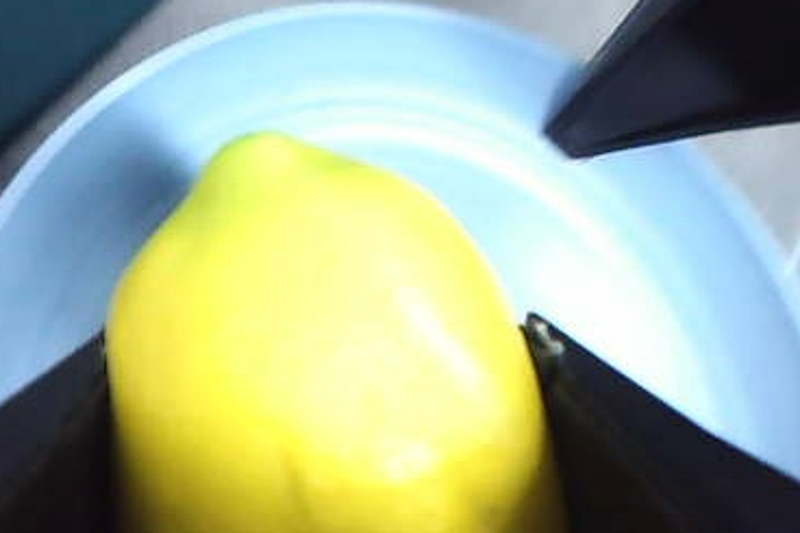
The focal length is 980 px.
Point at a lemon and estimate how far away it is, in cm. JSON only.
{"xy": [342, 501], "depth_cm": 9.4}
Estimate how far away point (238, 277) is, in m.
0.107
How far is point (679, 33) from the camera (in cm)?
21.8
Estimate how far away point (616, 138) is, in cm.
24.5
